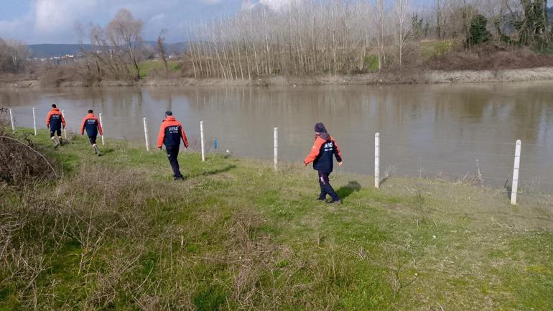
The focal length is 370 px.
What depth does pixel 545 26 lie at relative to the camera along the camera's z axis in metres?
49.7

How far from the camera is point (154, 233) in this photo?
5703mm

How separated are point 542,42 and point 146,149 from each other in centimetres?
5613

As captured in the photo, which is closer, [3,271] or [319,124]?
[3,271]

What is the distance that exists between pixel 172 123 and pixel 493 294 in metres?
7.38

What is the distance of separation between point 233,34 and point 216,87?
12161mm

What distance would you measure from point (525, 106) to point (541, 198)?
61.4 ft

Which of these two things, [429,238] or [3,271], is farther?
[429,238]

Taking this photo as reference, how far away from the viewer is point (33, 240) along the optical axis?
4.96 meters

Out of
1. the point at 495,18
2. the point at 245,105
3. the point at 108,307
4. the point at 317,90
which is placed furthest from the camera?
the point at 495,18

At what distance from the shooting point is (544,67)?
4322cm

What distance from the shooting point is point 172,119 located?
9133 millimetres

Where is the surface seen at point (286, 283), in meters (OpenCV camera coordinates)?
(0.12, 1.51, 4.37)

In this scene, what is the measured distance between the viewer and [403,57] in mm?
50688

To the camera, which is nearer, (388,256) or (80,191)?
(388,256)

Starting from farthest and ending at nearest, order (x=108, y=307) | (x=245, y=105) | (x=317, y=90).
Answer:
(x=317, y=90), (x=245, y=105), (x=108, y=307)

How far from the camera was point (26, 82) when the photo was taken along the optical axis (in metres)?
71.6

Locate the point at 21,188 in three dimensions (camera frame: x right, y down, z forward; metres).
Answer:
(-4.02, 0.52, 5.83)

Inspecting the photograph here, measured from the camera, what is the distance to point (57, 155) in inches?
478

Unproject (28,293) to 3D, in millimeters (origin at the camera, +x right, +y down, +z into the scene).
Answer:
(-2796, 1554, 4168)

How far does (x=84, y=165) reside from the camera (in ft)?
29.2

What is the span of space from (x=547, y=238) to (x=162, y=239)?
578cm

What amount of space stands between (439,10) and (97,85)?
202 ft
